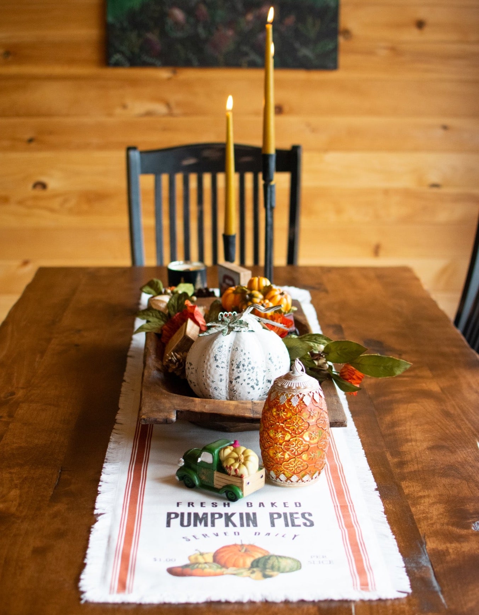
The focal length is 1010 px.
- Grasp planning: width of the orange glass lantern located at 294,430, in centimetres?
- 8.7 cm
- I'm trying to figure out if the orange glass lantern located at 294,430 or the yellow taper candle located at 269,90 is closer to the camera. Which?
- the orange glass lantern
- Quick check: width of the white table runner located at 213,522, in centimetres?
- 36.9 cm
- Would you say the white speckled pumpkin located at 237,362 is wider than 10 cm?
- yes
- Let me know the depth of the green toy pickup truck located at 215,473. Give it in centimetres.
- 128.1 cm
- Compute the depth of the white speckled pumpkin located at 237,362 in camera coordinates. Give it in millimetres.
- 1363 mm
